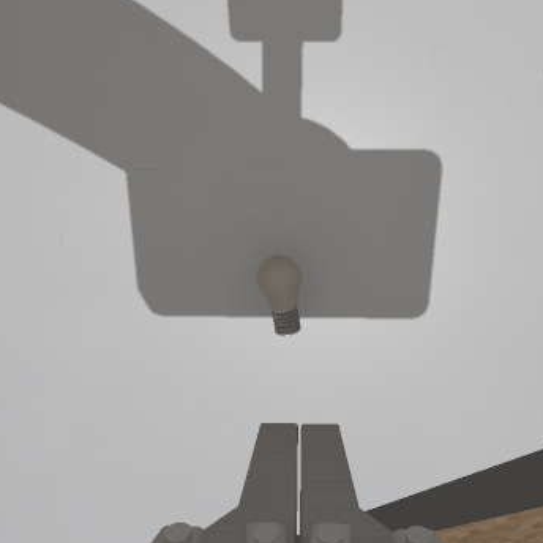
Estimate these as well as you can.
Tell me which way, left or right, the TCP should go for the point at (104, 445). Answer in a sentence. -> Relative to my fingers, the point at (104, 445) is on my left.
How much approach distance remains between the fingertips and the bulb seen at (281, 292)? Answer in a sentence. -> The remaining forward travel before the fingers are even with the bulb seen at (281, 292) is 9.2 cm.
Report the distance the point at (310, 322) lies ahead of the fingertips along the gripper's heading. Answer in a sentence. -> The remaining forward travel before the fingers are even with the point at (310, 322) is 11.1 cm.
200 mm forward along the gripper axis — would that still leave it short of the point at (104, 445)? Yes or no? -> No.
